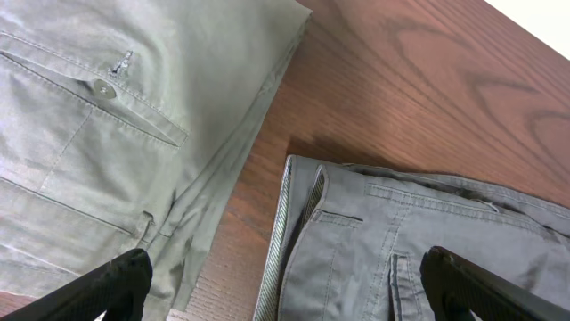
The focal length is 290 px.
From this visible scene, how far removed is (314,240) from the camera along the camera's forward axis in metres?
0.254

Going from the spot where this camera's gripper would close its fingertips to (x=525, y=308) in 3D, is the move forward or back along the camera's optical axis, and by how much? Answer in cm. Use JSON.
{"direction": "back", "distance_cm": 3.7}

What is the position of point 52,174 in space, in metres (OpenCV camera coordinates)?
(-0.154, 0.009, 0.188)

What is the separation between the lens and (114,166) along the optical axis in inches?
7.94

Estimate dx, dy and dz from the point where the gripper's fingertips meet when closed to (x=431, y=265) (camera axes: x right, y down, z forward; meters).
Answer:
(0.047, 0.000, -0.003)

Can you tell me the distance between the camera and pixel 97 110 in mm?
201

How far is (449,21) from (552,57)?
156mm

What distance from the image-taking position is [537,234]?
0.320m

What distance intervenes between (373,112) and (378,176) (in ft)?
0.209

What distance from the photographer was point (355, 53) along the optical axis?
0.934 ft

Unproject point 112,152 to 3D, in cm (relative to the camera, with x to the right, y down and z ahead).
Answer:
(-12.3, -0.6, 20.2)

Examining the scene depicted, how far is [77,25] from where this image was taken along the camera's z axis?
198 mm

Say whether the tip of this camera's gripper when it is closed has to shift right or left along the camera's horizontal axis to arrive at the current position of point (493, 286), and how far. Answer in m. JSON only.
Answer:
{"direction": "right", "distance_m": 0.049}

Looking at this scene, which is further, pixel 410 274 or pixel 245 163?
pixel 410 274

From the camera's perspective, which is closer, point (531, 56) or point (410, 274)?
point (410, 274)

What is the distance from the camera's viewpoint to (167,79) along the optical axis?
212 mm

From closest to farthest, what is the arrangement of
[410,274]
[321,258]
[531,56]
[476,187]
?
[321,258] → [410,274] → [476,187] → [531,56]

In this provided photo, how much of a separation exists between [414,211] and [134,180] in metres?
0.247

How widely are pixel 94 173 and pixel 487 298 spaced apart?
223 millimetres

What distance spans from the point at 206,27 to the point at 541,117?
1.277 feet

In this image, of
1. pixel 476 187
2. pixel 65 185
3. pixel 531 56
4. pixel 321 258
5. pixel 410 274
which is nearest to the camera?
pixel 65 185

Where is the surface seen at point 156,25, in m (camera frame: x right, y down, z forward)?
(-0.096, -0.099, 0.210)

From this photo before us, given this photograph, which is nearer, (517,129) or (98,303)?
(98,303)

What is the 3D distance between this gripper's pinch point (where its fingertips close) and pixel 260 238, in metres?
0.156

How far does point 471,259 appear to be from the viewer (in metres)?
0.303

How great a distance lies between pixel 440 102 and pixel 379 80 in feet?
0.246

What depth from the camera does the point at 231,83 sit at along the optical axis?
0.728 feet
